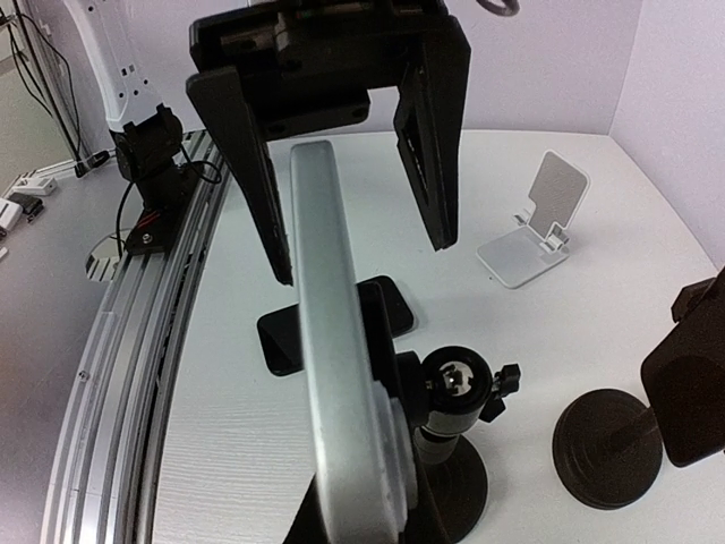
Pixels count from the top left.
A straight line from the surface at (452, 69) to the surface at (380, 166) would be 454 millimetres long.
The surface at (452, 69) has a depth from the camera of 124 millimetres.
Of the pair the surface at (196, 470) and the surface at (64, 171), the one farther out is the surface at (64, 171).
